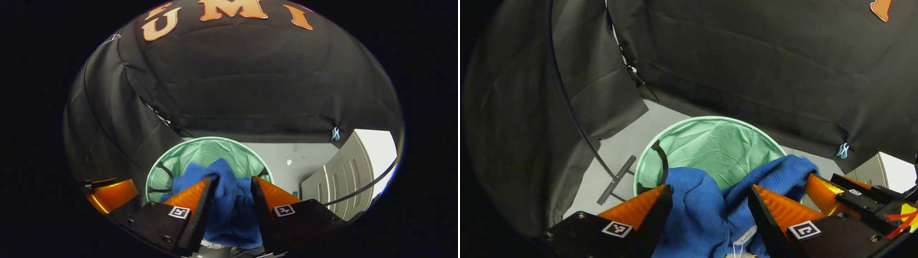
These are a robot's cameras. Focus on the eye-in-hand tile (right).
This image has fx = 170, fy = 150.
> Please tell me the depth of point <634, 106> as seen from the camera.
100.2 cm
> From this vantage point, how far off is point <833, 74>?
52.7 cm
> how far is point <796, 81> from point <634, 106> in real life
91.8 cm
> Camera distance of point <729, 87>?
81.8 cm
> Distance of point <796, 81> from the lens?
64.9 cm
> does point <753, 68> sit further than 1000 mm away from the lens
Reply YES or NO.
NO
